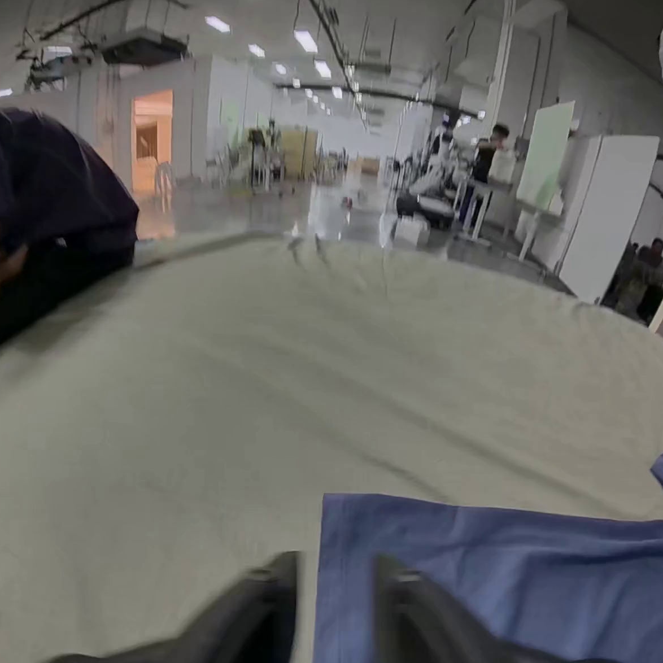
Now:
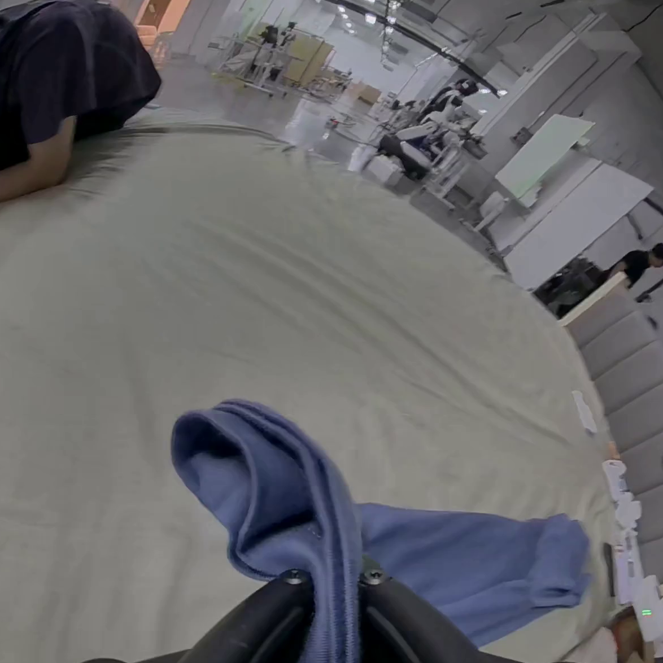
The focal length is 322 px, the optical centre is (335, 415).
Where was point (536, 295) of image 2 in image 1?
[607, 304]
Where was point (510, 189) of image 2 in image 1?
[534, 203]
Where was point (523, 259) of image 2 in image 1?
[577, 270]
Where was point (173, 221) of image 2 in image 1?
[159, 384]
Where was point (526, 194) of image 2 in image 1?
[552, 202]
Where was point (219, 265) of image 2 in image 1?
[223, 444]
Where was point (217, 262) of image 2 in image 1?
[219, 440]
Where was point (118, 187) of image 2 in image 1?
[99, 348]
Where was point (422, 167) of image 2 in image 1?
[445, 215]
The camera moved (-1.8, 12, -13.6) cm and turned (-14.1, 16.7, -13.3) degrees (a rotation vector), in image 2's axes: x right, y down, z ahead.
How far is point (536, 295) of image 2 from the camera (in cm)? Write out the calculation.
Match in image 1: (607, 304)
Lens distortion: too large to triangulate
Depth ≈ 245.4 cm
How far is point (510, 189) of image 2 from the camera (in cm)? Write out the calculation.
Match in image 1: (534, 203)
Lens distortion: too large to triangulate
Depth ≈ 279.5 cm
